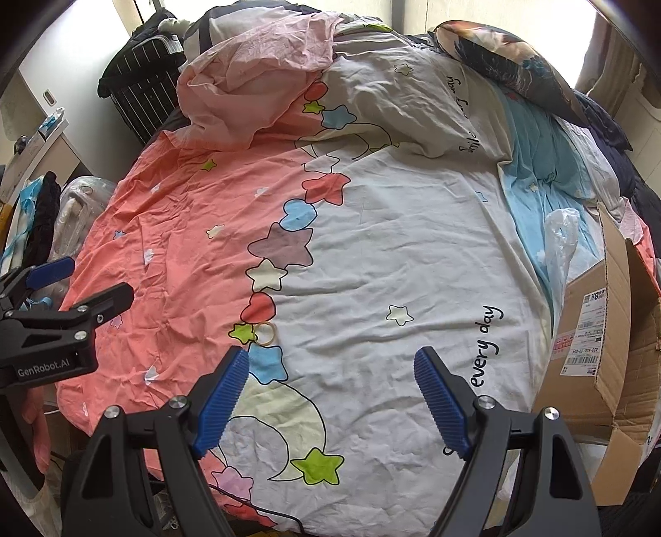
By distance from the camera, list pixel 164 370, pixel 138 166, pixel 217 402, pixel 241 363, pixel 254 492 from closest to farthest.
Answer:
pixel 217 402, pixel 241 363, pixel 254 492, pixel 164 370, pixel 138 166

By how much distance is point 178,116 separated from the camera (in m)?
0.52

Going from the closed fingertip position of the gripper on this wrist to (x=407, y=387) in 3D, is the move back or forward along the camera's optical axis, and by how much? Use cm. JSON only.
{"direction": "forward", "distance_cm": 14.4}

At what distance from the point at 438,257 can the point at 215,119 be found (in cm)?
49.1

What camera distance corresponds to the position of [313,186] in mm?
393

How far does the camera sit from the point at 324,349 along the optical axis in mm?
299

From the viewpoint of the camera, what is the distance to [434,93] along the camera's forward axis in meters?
0.33

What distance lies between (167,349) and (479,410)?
0.38 metres

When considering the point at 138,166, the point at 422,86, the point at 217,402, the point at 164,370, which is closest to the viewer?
the point at 217,402

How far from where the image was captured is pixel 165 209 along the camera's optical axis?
0.41 metres

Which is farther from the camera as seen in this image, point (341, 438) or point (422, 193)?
point (422, 193)

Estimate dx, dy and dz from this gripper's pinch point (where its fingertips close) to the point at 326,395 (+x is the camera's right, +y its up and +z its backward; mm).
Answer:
(-6, -97, -150)

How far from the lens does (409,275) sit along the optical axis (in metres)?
0.33

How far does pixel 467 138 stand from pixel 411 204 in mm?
181

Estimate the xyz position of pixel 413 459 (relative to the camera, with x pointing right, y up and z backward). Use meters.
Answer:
(0.099, -0.211, -0.239)

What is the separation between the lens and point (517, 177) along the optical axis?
1.259 ft

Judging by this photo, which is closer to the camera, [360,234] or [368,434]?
[368,434]

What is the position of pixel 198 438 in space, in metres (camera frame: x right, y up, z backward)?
(-0.043, -0.050, -0.063)

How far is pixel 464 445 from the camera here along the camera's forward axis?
61 millimetres

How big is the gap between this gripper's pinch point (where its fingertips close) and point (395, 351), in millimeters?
184

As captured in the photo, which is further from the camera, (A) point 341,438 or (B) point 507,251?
(B) point 507,251

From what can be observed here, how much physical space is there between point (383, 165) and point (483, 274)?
0.798 feet

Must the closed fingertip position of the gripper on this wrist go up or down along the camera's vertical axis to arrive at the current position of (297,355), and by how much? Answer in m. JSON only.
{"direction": "down", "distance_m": 0.051}

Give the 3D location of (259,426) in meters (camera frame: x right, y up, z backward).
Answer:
(-0.089, -0.178, -0.270)

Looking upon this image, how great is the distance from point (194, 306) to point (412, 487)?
380 mm

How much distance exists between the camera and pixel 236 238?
356 millimetres

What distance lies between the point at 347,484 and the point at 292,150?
533mm
